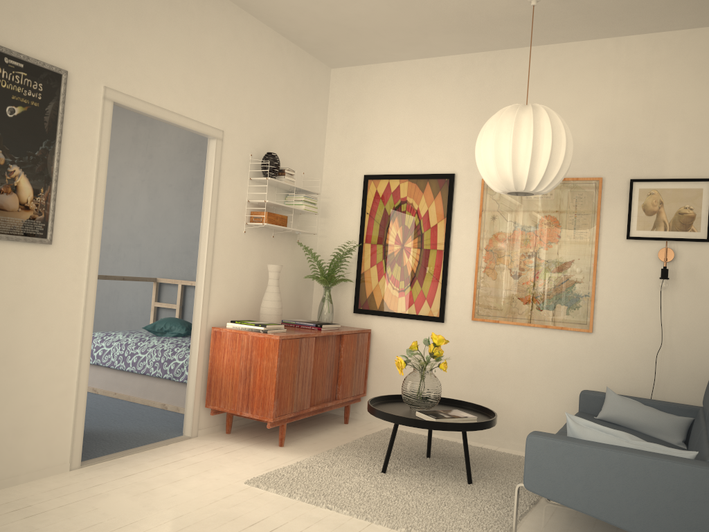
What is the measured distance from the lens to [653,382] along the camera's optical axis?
13.0ft

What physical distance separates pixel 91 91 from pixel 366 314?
2641 millimetres

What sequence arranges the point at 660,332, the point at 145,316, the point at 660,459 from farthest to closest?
the point at 145,316, the point at 660,332, the point at 660,459

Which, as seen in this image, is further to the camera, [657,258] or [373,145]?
[373,145]

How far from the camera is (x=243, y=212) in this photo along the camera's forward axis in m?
4.34

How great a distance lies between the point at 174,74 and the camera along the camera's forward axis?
3.70 meters

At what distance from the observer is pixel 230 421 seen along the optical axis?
4166 millimetres

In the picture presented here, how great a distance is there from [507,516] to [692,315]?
1863 mm

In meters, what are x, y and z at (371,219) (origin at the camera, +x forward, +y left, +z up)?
(4.97, -0.14, 0.34)

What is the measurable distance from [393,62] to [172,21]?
1.94m

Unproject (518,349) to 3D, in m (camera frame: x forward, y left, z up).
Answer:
(4.37, -1.17, -0.63)

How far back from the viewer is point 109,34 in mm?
3280

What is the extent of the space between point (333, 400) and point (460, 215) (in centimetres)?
167

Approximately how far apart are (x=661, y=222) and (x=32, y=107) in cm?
370

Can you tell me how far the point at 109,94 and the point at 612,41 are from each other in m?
3.27

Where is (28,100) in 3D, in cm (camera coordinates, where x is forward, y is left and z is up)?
(289, 153, 76)

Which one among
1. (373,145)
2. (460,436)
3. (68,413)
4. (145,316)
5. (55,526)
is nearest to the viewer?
(55,526)

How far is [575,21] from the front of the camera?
3.99 metres

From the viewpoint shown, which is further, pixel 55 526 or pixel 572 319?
pixel 572 319

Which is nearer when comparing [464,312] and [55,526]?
[55,526]

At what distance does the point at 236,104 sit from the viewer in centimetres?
421

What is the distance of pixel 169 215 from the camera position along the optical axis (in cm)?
607

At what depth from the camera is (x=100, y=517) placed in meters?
2.66
